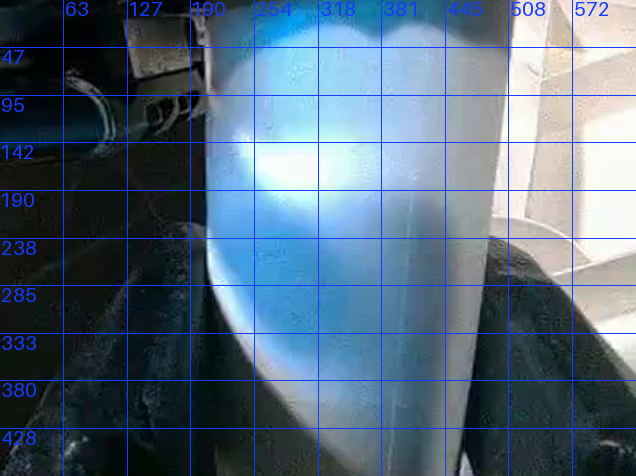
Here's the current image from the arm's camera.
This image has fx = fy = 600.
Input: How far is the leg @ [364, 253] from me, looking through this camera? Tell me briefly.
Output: Approximately 7.2 centimetres.
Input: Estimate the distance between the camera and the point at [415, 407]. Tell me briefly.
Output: Maybe 7.9 centimetres.
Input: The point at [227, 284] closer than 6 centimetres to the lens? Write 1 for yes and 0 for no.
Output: 0
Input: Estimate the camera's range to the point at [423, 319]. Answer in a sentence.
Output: Its depth is about 7.6 centimetres.
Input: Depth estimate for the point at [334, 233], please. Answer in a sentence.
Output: That's 7.2 centimetres.
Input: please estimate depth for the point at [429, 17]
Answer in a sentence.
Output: It's about 6.4 centimetres away.
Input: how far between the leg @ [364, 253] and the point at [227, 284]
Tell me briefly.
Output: Straight line: 2.0 centimetres.
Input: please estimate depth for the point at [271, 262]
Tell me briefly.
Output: 7.6 centimetres or so.
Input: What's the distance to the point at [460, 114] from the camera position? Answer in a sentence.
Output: The camera is 6.9 centimetres from the point at [460, 114].
